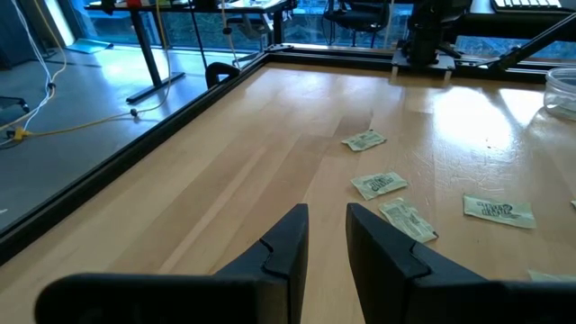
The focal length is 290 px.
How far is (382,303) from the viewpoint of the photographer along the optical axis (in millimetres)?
69

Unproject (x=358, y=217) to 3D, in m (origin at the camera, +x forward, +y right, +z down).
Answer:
(0.089, 0.021, 0.016)

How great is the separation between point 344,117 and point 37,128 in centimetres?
232.7

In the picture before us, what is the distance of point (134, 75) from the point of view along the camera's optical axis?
273.3 centimetres

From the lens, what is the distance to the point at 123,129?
1.907 m

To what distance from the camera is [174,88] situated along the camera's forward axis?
241.9 cm

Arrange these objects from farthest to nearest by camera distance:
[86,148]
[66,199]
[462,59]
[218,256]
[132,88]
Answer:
1. [132,88]
2. [86,148]
3. [462,59]
4. [66,199]
5. [218,256]

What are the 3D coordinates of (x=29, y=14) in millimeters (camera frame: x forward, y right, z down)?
(2891, -2606, -1495)

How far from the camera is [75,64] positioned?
3020 millimetres

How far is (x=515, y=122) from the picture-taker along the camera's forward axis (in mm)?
432

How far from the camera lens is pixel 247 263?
62mm

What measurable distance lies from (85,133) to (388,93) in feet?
6.601

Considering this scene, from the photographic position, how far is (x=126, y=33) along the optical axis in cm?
314.1

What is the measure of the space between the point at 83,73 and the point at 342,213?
338.3 centimetres

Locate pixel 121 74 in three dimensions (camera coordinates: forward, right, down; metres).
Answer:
(2.764, -1.618, -0.864)

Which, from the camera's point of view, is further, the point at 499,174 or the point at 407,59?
the point at 407,59

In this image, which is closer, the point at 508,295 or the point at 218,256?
the point at 508,295

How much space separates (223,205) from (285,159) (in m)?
0.109

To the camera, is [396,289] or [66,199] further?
[66,199]

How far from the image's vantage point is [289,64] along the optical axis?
0.660 metres

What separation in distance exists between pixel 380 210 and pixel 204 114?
0.329 metres

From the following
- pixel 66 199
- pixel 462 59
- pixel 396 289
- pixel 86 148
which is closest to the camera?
pixel 396 289

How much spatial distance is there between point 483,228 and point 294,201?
190mm
